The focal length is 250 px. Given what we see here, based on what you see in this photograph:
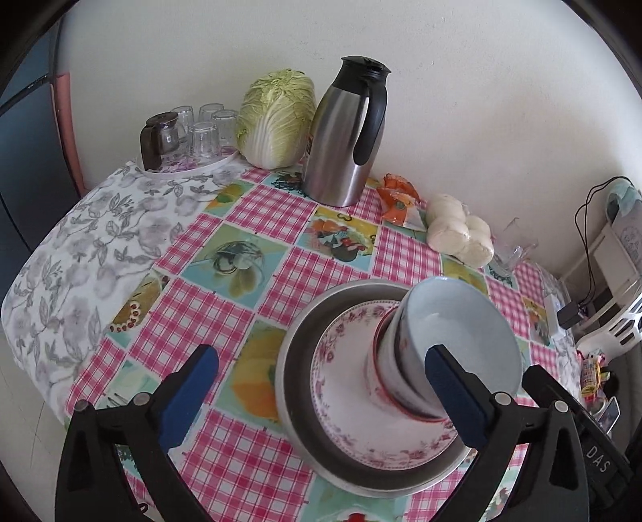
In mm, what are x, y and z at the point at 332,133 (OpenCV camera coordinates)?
(21, -230, 350)

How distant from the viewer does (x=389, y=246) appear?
1.336 feet

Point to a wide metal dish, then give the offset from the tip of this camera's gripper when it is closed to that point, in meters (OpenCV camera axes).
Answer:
[297,361], offset (-0.020, 0.041, 0.078)

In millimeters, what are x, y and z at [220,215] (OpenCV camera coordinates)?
(-164, -100, 375)

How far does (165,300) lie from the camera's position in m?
0.271

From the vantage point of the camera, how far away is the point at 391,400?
0.539ft

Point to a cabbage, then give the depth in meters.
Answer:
(277,117), 0.360 meters

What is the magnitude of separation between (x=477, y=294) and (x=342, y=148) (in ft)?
1.007

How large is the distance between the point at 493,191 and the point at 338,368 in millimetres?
588

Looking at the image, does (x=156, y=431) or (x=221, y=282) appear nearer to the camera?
(x=156, y=431)

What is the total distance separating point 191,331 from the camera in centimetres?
25.8

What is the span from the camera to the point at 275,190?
0.446 m

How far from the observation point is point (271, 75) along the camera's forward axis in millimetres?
329

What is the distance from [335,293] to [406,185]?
0.349m

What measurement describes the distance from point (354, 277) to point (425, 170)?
0.375 m

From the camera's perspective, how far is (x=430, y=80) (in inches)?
14.10

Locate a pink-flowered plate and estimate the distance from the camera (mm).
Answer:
(349,402), 216 mm

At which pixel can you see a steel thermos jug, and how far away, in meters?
[345, 133], 0.344 meters

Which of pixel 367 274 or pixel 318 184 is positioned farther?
pixel 318 184

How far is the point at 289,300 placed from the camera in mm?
313

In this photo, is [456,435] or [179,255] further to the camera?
[179,255]
